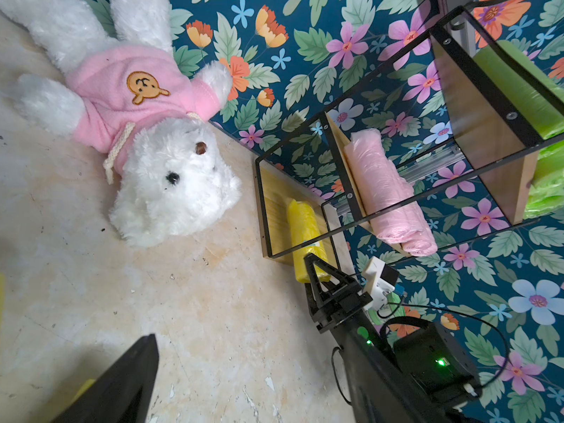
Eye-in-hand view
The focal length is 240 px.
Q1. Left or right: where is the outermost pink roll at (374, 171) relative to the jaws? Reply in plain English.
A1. The side of the gripper that the outermost pink roll at (374, 171) is on is the right.

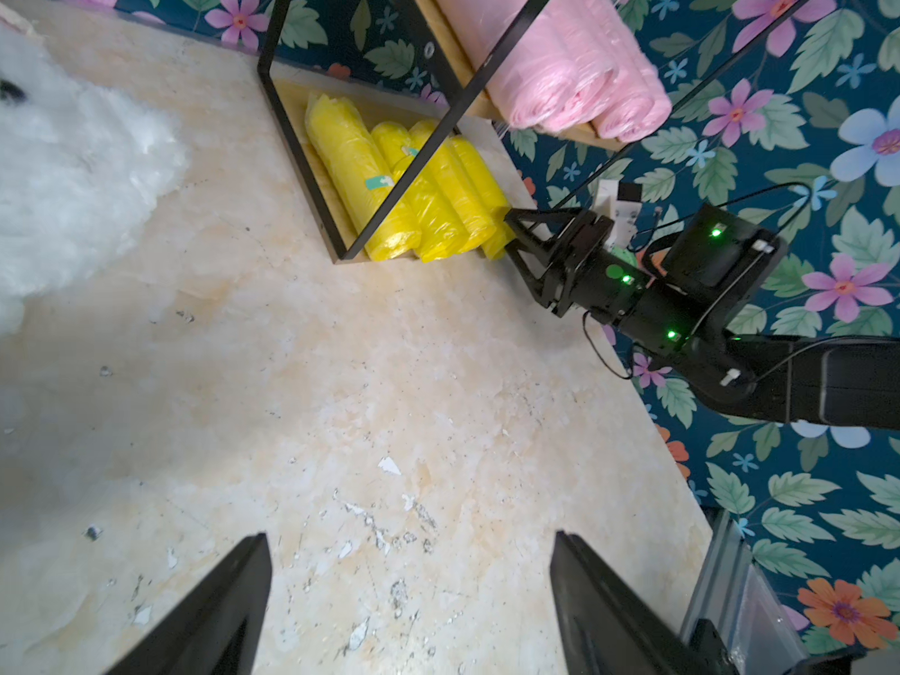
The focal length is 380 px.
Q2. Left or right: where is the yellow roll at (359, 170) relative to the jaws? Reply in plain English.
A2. The side of the gripper that the yellow roll at (359, 170) is on is the left.

